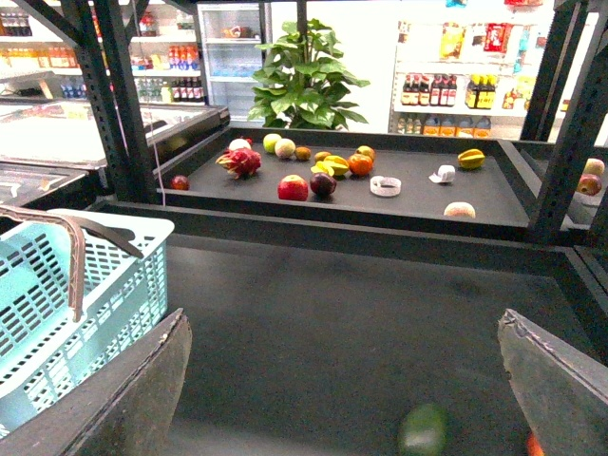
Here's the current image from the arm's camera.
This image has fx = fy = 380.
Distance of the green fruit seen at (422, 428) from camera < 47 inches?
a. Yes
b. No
a.
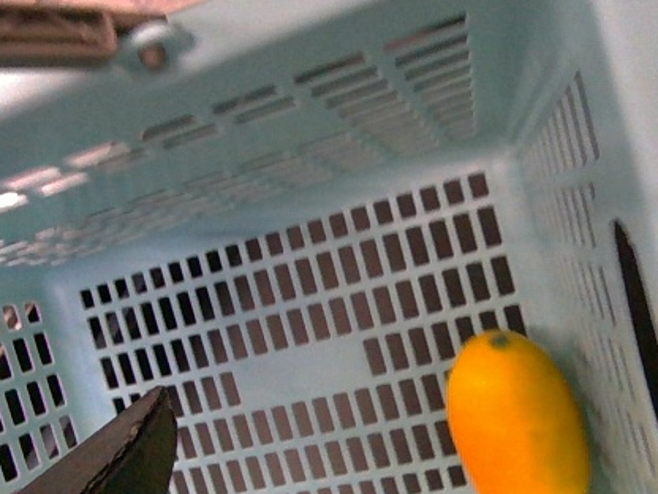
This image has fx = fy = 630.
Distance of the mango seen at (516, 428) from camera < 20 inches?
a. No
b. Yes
b.
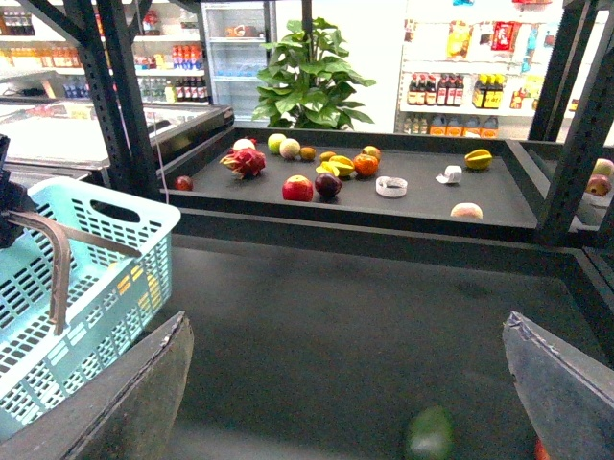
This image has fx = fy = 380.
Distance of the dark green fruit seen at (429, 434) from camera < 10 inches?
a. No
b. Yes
a.
